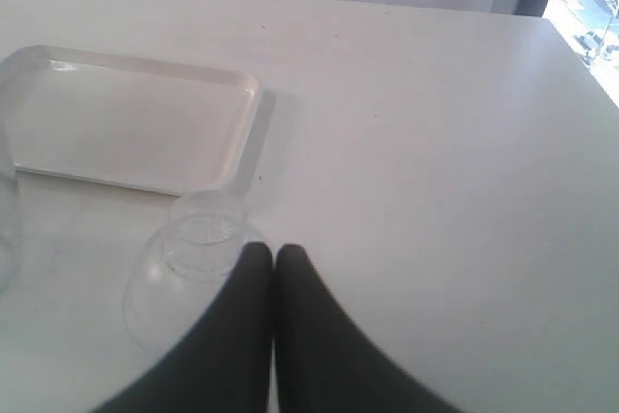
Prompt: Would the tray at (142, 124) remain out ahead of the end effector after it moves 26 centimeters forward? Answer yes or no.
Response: Yes

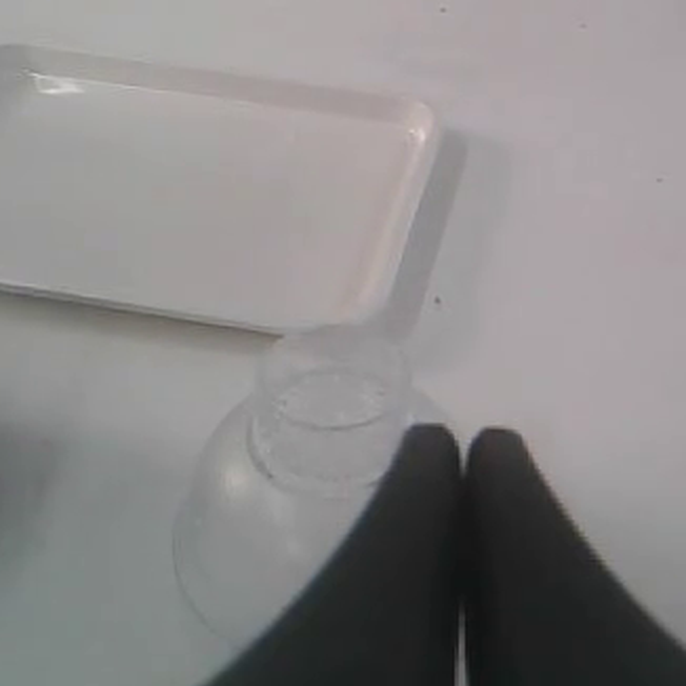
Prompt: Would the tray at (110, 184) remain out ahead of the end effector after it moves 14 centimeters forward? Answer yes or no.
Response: Yes

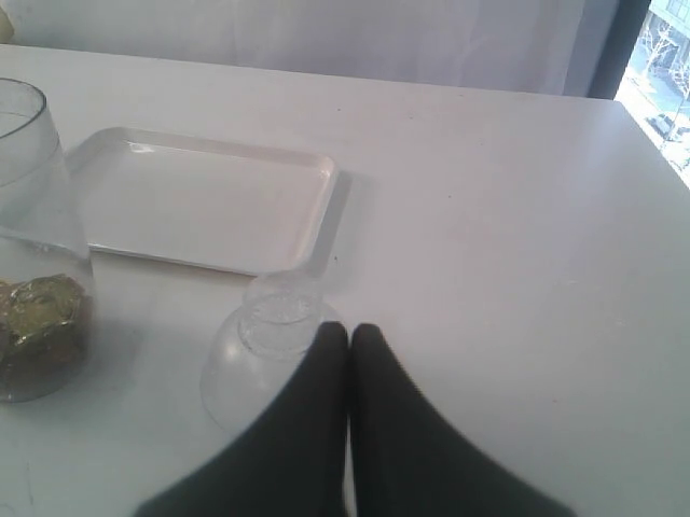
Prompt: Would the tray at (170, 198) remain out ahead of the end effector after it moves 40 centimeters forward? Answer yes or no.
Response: No

